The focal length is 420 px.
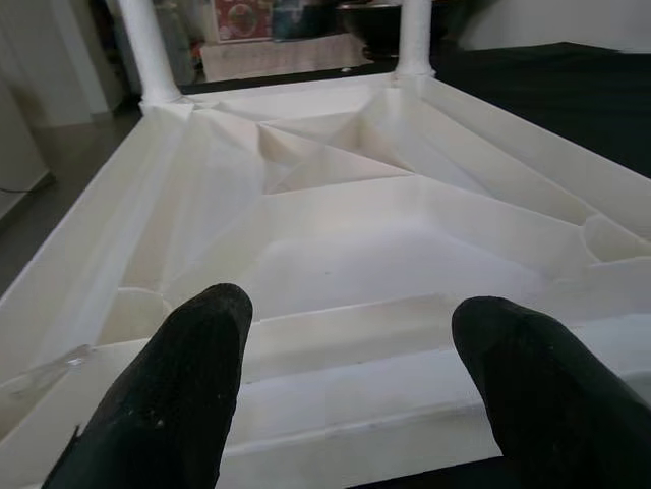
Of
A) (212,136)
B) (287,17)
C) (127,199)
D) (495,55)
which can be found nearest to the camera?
(127,199)

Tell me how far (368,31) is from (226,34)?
0.407 m

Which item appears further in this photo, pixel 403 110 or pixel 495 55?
pixel 495 55

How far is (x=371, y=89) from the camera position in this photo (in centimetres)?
50.6

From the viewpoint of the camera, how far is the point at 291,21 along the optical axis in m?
1.143

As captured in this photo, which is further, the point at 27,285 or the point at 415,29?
the point at 415,29

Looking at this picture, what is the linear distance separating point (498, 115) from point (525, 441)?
1.076ft

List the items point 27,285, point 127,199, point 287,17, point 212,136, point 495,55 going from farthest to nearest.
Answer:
1. point 287,17
2. point 495,55
3. point 212,136
4. point 127,199
5. point 27,285

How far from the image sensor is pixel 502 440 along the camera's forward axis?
0.082m

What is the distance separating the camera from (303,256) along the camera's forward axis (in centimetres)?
24.2

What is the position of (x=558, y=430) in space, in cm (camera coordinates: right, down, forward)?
(3.7, 3.0, 6.7)

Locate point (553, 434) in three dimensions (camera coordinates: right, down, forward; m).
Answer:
(0.036, 0.031, 0.068)

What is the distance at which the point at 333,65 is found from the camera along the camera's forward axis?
1.221 metres

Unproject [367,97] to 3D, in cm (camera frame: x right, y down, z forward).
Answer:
(4.4, -17.5, 49.5)

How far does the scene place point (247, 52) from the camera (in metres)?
1.145

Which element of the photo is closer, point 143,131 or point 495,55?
point 143,131

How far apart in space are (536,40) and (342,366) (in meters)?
0.985

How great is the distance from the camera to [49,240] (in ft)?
0.670

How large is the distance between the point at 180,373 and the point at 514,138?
1.051 feet

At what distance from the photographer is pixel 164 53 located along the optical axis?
0.461 metres

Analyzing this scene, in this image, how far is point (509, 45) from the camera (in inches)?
37.48

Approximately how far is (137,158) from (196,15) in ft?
3.482

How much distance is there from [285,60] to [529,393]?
1250 mm
